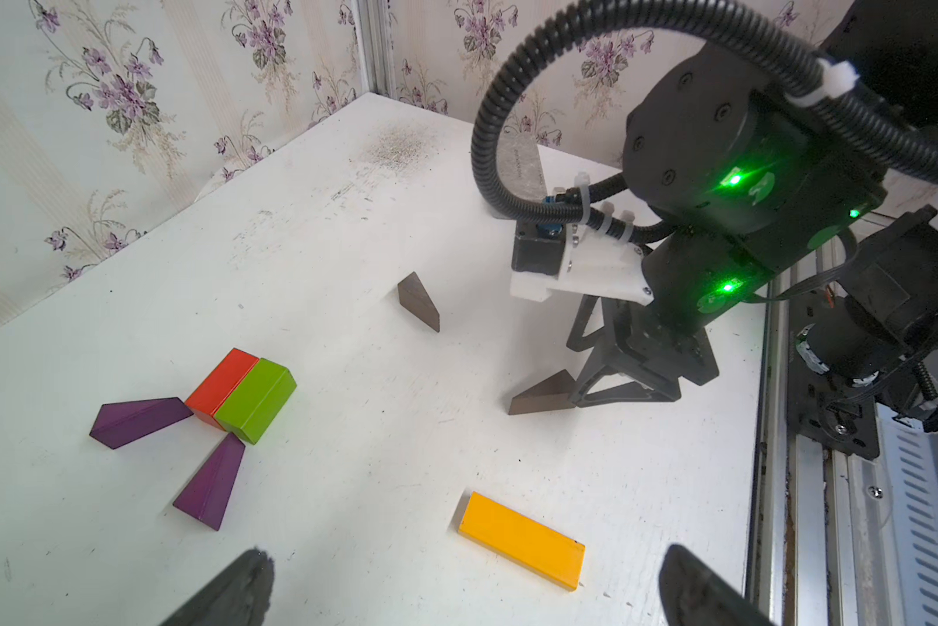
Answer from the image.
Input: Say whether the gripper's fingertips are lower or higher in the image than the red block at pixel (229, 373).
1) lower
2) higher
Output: 1) lower
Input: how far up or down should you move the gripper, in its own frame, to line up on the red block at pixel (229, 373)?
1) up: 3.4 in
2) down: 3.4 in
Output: 2) down: 3.4 in
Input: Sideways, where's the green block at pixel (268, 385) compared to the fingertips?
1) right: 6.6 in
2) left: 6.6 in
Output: 2) left: 6.6 in
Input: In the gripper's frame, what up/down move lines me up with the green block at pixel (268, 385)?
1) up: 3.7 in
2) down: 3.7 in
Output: 2) down: 3.7 in
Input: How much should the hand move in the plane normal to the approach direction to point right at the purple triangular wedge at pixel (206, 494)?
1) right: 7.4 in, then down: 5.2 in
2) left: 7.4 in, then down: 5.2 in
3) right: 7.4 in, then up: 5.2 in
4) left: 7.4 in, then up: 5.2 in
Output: 2) left: 7.4 in, then down: 5.2 in
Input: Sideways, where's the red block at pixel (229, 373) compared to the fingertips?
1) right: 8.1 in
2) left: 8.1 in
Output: 2) left: 8.1 in
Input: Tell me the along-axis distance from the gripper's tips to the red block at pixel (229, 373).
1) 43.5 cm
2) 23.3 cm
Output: 2) 23.3 cm
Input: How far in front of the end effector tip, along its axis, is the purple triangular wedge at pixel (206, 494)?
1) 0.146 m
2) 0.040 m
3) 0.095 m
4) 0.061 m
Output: 1) 0.146 m
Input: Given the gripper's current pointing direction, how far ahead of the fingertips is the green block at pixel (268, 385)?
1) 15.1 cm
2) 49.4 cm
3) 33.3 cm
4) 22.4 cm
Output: 4) 22.4 cm
